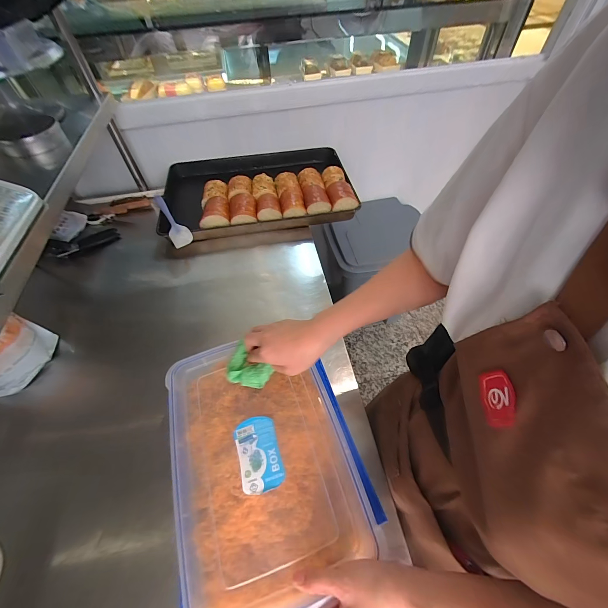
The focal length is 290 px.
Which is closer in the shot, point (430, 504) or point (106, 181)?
point (430, 504)

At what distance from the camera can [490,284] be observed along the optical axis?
238mm

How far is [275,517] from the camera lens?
1.242 ft

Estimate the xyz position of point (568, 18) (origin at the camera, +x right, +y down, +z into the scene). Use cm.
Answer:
(85.5, -92.2, 93.2)

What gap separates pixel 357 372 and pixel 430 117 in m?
1.130

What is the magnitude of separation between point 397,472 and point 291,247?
2.003 feet

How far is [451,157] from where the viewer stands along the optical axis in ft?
4.091

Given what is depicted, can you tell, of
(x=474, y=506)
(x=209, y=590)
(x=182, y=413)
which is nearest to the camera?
(x=474, y=506)

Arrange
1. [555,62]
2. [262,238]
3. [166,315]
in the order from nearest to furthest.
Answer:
1. [555,62]
2. [166,315]
3. [262,238]

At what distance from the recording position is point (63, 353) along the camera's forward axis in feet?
2.319

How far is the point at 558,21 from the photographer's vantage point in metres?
0.956

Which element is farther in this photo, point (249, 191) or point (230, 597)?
point (249, 191)

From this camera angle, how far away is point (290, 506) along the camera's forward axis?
38.6cm

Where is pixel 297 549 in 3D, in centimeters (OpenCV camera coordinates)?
(-0.8, 30.7, 36.0)

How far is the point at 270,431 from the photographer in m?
0.423

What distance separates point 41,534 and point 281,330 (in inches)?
31.47

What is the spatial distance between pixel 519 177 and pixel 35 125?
37.75 inches

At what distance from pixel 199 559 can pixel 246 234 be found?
0.738m

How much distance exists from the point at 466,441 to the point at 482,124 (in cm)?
131.5

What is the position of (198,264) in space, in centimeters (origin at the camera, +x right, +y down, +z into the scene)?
(-29.5, -11.2, 80.9)

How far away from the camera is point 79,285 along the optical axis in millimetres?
973

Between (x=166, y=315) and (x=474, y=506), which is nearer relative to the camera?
(x=474, y=506)

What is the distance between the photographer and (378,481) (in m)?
0.484
